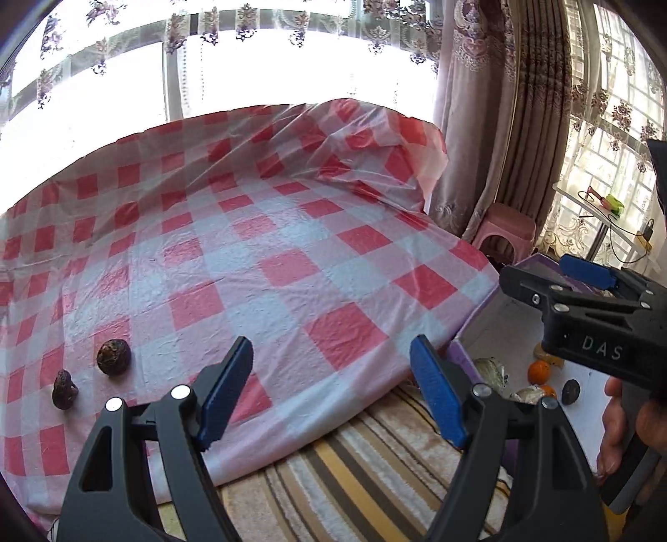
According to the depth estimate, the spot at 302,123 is 48.6 cm from the camera.
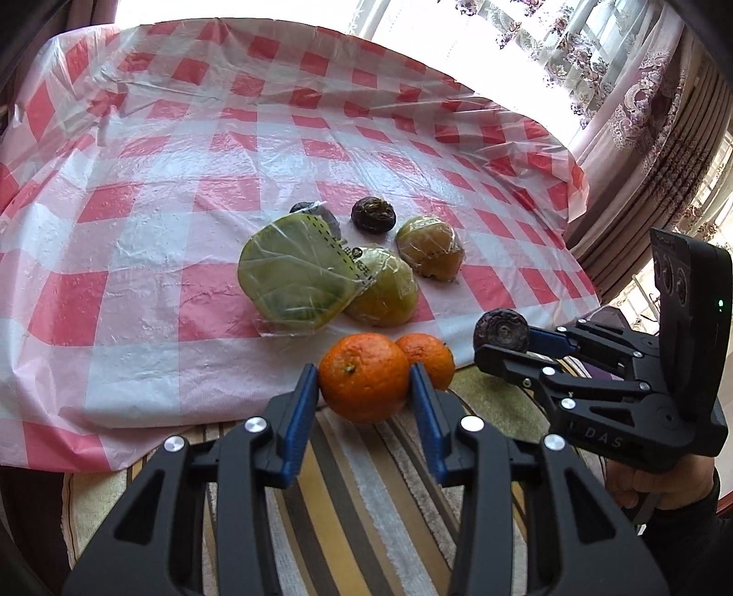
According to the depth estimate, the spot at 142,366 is 11.0 cm from the camera.
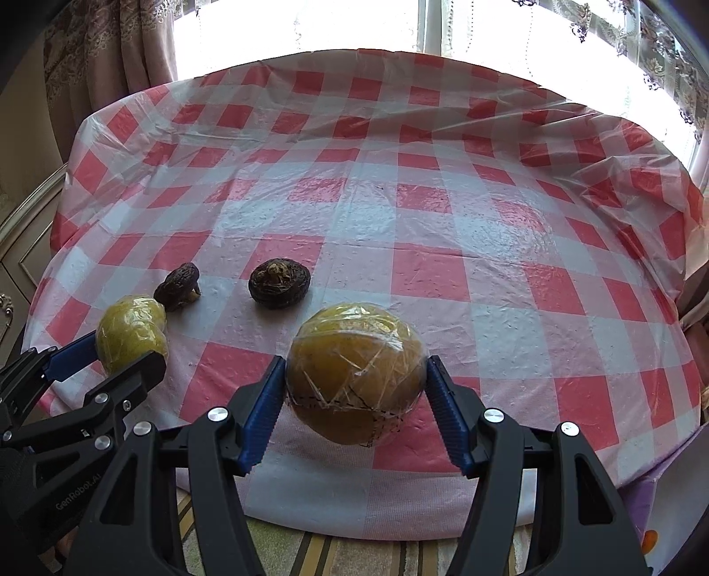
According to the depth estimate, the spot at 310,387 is 9.6 cm from the camera.
